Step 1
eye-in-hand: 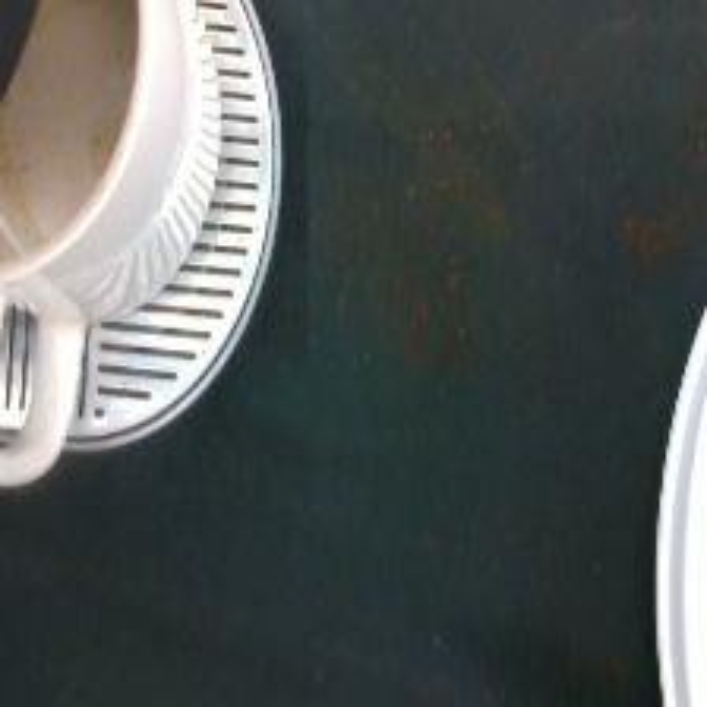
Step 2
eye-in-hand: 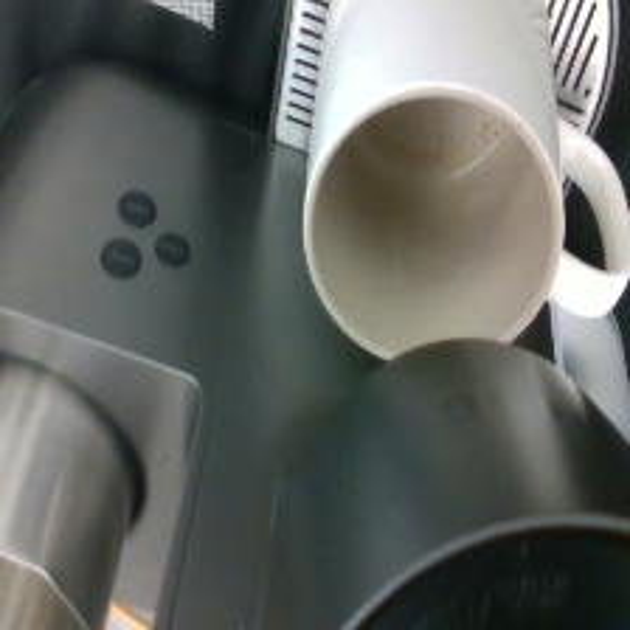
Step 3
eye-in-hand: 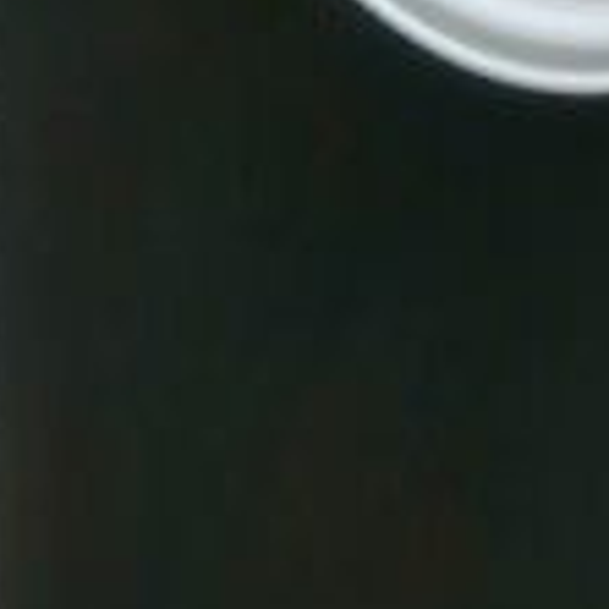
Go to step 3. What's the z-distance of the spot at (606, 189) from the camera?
18.5 in
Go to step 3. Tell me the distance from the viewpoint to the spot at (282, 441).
17.8 in
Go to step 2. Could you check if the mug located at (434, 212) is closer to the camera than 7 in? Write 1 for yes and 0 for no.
0
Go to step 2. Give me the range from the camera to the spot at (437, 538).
4.5 in
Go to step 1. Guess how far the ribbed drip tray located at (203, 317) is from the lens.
11.9 in
